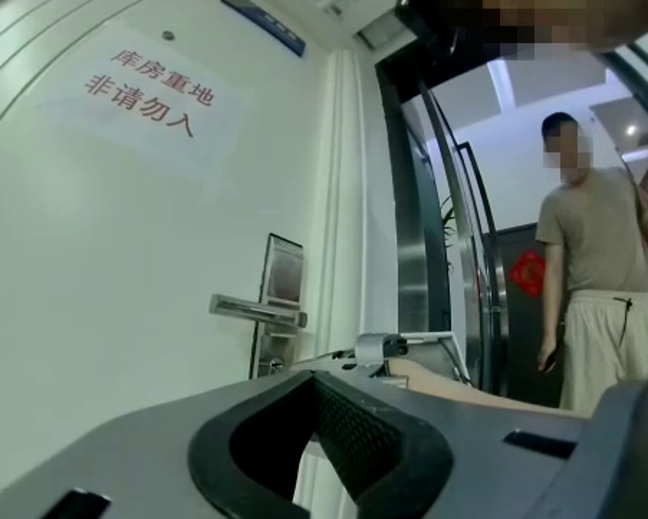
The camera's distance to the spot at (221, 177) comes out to 29.7 centimetres.
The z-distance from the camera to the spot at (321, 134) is 50.8 centimetres.
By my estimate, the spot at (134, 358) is 17.4 centimetres from the camera.
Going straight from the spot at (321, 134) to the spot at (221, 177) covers 32.0 centimetres.
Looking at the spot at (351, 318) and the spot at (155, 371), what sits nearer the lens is the spot at (155, 371).
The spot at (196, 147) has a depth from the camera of 27.1 centimetres.
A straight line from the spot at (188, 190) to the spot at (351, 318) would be 33.1 centimetres long.
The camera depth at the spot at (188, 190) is 25.7 centimetres.
